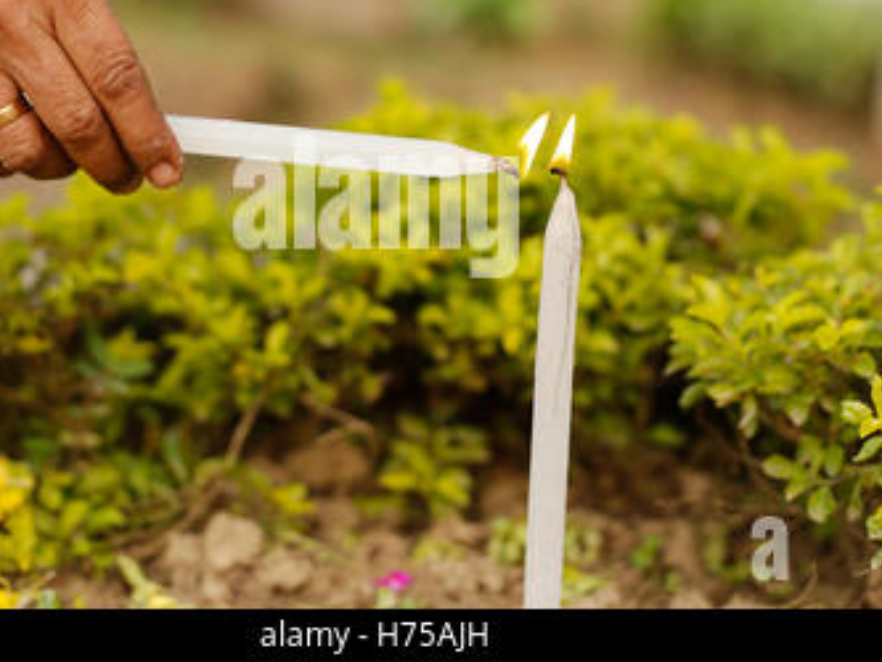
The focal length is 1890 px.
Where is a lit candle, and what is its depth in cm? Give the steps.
Pixel: (554, 387)
Edges: (544, 605), (570, 123)
Size in pixels = √((570 - 544)² + (605 - 123)²) = 483 px
Actual size ≈ 16.8 cm
Distance from the camera = focal length × actual size / size in pixels = 1890 × 16.8 / 483 = 65.7 cm
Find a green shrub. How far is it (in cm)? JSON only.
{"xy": [764, 9], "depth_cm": 296.0}
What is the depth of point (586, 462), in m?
0.947
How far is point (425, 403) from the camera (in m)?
0.970
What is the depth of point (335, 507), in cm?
92.4
